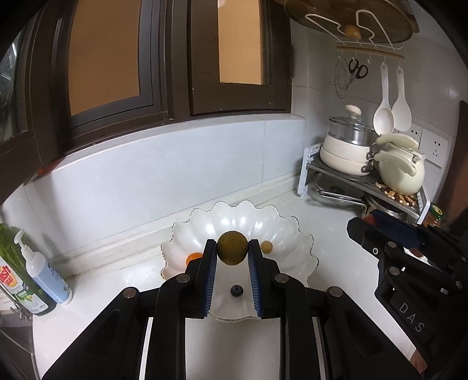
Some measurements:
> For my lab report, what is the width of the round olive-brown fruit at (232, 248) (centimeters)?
2.0
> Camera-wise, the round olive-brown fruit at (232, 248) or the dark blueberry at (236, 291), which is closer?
round olive-brown fruit
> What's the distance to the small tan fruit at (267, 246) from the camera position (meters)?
0.365
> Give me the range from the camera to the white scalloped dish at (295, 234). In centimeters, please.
35.5
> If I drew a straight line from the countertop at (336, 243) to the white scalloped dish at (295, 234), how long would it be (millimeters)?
142
